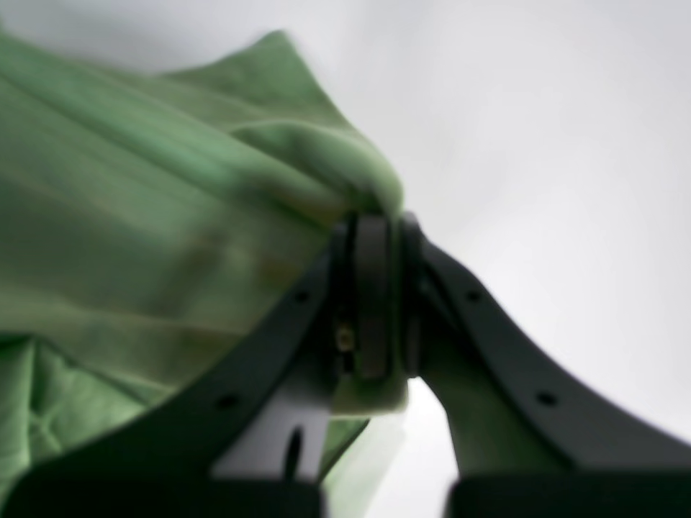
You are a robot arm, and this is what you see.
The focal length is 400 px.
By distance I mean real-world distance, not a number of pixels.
dist the point at column 86, row 461 to the point at column 591, row 32: 34.6 centimeters.
dist the point at column 454, row 171 to the point at column 658, row 62: 19.4 centimeters.
dist the point at column 418, row 88 to the point at column 571, row 170: 12.0 centimeters.
the point at column 591, row 32 distance from lens: 26.0 centimeters.
the point at column 86, row 461 z distance from camera: 4.9 centimeters.
